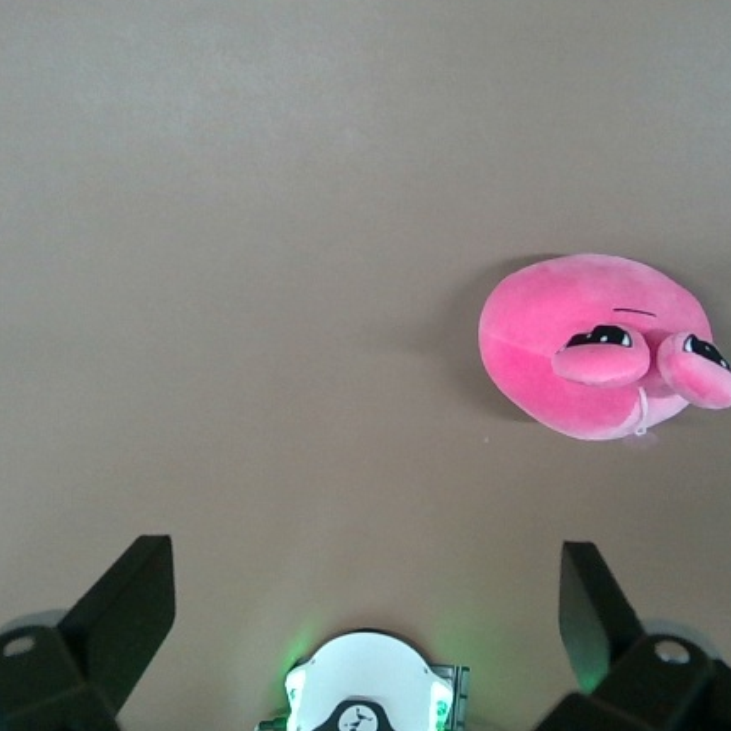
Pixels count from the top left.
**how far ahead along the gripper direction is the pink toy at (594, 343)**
Around 289 mm to go.

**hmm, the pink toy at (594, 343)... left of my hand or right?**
Should be right.

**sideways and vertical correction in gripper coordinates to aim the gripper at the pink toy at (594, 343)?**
Move the gripper 137 mm right and 31 mm up.

